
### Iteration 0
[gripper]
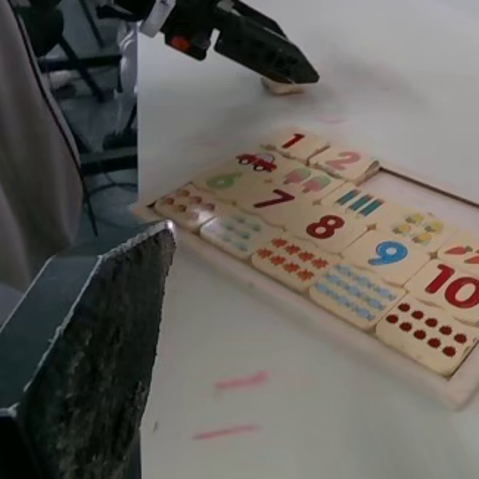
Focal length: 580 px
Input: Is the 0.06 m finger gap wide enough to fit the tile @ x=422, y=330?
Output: yep
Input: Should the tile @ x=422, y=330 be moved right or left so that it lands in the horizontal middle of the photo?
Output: left

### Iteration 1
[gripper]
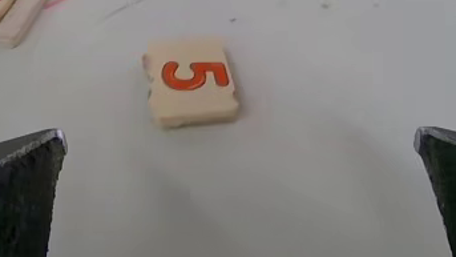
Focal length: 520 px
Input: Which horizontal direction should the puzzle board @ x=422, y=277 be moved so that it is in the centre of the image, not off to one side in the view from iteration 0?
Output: left
